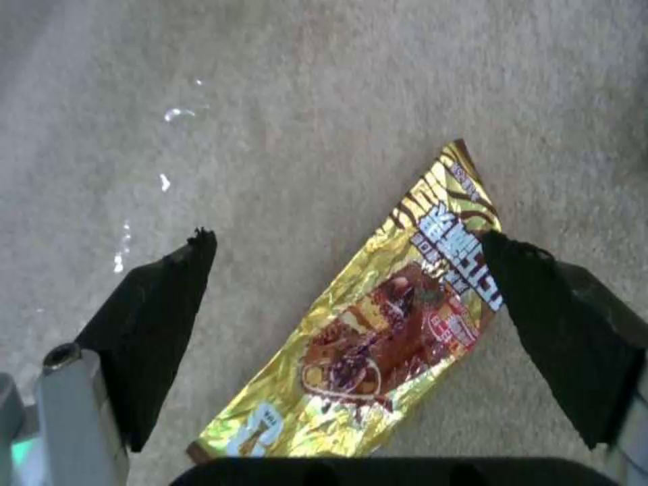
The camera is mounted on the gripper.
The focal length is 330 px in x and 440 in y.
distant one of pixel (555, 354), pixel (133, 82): pixel (133, 82)
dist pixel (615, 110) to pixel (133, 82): 33.5 cm
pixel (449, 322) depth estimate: 18.3 cm
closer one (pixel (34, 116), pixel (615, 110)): pixel (615, 110)
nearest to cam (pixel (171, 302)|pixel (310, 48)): pixel (171, 302)
